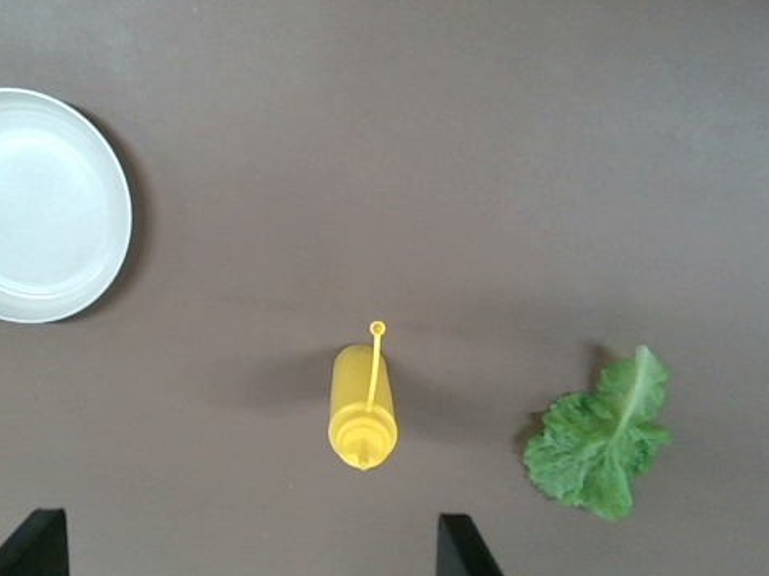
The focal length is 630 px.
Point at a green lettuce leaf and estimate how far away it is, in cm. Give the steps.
Location: (601, 434)
Edges: (558, 399), (654, 455)
Apparent size = sqrt((654 - 558)^2 + (455 - 399)^2) = 111 px
True size: about 9.9 cm
Depth = focal length * true size / apparent size = 630 * 9.9 / 111 = 56.2 cm
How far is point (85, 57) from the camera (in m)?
0.527
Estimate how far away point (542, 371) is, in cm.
56.5
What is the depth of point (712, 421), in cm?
56.5
